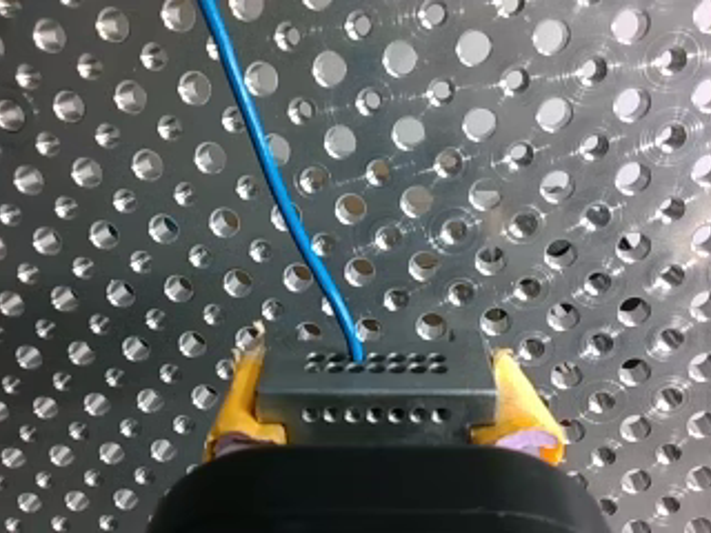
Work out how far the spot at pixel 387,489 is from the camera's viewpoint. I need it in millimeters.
Around 77 mm
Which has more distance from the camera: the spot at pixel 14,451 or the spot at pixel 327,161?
The spot at pixel 14,451
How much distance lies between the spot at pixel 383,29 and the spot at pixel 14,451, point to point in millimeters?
Around 201 mm
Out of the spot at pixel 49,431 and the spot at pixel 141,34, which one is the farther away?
The spot at pixel 49,431
